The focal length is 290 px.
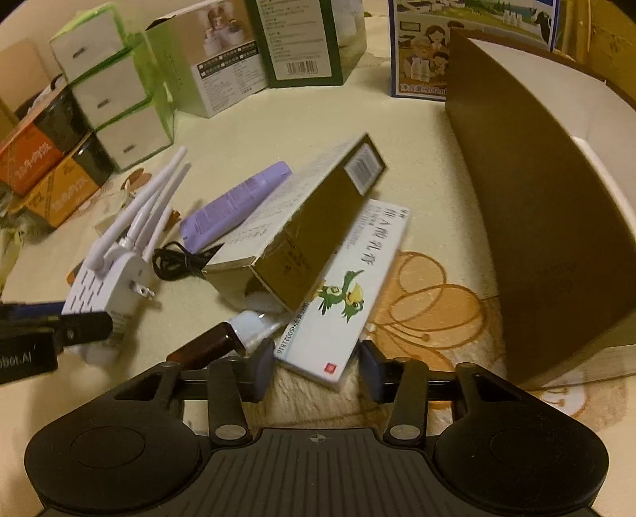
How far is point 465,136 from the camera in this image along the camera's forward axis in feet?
0.807

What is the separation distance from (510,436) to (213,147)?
39.1 cm

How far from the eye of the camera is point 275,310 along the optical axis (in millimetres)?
144

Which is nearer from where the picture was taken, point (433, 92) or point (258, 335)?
point (258, 335)

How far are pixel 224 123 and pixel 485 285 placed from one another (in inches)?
15.25

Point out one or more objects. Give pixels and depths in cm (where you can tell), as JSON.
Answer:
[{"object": "gold-sided box", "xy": [302, 243], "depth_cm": 14.0}, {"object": "purple tube", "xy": [235, 203], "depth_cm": 23.8}, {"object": "white medicine box", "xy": [346, 294], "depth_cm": 14.9}, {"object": "brown spray bottle", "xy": [217, 342], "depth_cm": 14.8}, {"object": "tall brown cardboard box", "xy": [537, 207], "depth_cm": 12.1}, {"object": "black cable", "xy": [179, 265]}]

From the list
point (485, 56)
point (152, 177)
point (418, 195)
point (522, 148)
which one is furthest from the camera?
point (152, 177)

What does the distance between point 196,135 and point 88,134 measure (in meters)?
0.171

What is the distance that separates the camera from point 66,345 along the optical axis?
0.372ft

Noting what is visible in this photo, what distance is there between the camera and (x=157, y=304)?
0.700 ft

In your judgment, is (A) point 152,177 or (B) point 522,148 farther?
(A) point 152,177

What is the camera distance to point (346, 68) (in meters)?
0.388

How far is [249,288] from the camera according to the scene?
5.43 inches

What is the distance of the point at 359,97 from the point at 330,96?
44mm

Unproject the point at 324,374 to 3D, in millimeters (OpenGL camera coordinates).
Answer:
(3, -44, -129)

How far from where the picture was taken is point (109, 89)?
0.256 meters

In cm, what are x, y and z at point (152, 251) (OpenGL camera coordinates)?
(-12.1, 1.8, -19.4)

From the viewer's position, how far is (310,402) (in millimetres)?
159
